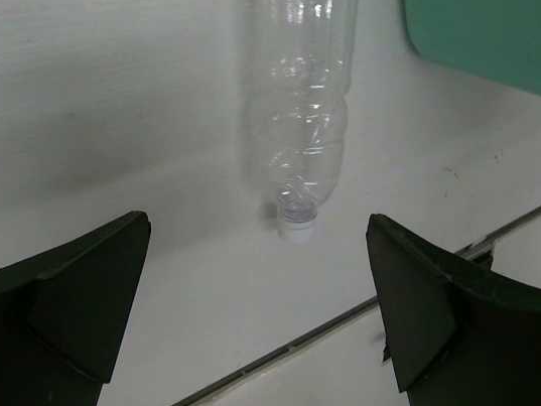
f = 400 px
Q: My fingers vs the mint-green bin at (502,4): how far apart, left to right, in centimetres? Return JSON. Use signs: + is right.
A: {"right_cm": 14.1}
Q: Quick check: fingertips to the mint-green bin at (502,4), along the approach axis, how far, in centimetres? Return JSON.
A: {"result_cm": 14.4}
